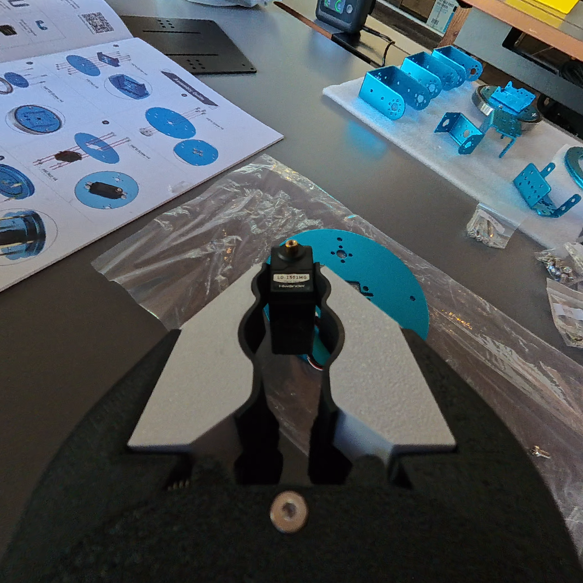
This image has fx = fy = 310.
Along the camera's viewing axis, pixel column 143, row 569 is 1.7 in out.
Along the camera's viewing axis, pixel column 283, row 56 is 16.0 in out.
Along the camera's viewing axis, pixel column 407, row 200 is 11.4 in out.
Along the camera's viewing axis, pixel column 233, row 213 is 9.2 in out.
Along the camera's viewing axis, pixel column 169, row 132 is 10.7 in out.
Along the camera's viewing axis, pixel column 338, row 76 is 16.0 in out.
